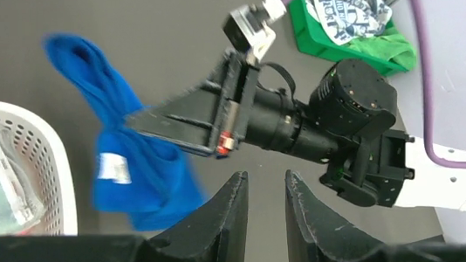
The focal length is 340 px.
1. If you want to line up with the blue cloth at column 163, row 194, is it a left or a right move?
Left.
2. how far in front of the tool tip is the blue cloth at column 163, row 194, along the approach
74 millimeters.
